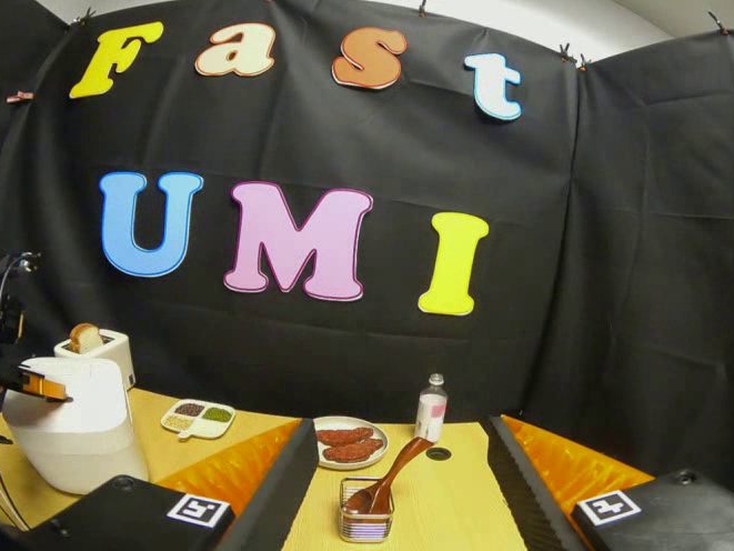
Operator: Find the distance between point (x=178, y=258) and the camera.
Robot: 84.5 cm
Operator: At what distance from the camera does point (x=466, y=98) appear?
Robot: 92.8 cm
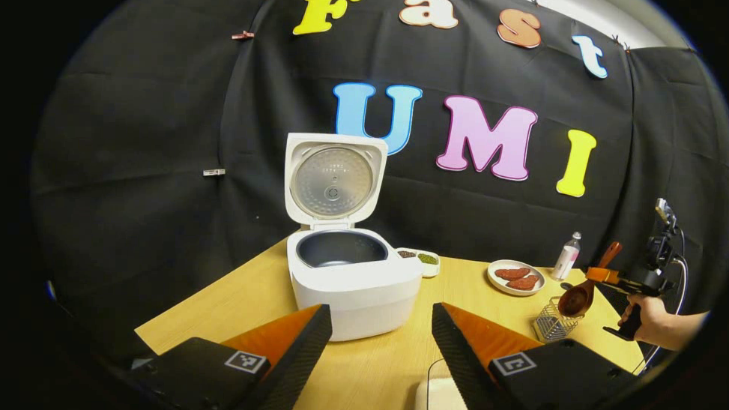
Operator: Find the distance between point (x=479, y=259) and the camera.
Robot: 85.5 cm
Operator: At what distance from the camera does point (x=301, y=198) appear?
Robot: 56.4 cm
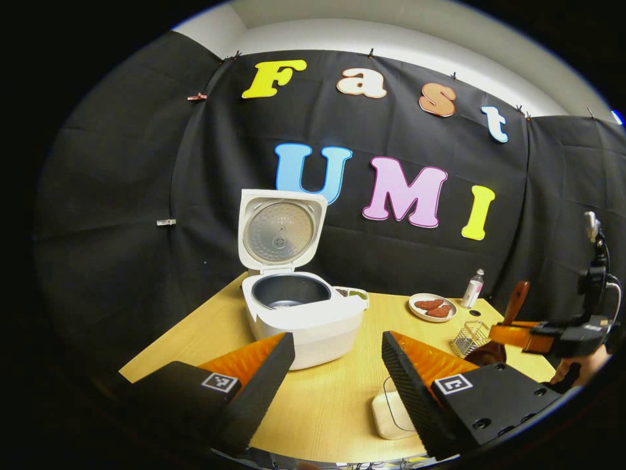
Operator: Find the distance between point (x=335, y=297) and the camera.
Robot: 51.1 cm
Operator: At what distance from the camera does point (x=357, y=119) appear?
Robot: 78.1 cm
